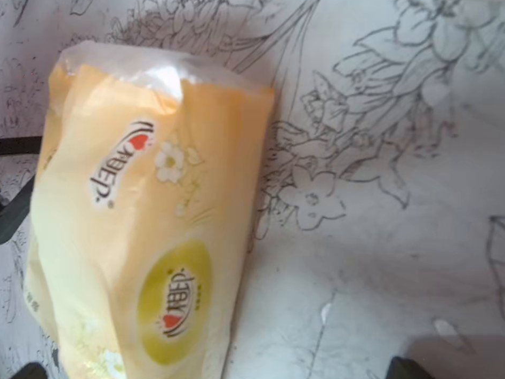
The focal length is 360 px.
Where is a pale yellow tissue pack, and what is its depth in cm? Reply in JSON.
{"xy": [143, 196], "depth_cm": 9.7}
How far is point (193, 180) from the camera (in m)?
0.103
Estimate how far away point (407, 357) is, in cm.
9.6
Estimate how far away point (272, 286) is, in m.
0.127
